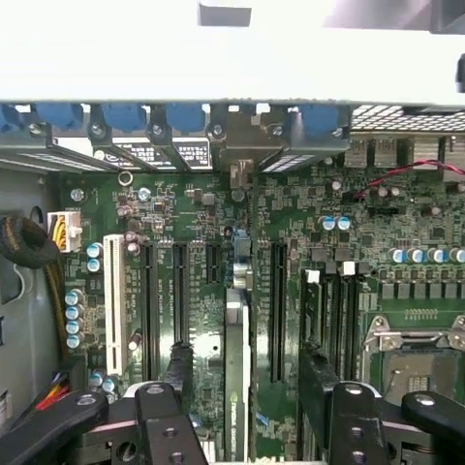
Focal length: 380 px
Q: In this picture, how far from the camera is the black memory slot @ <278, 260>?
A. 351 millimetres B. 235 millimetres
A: B.
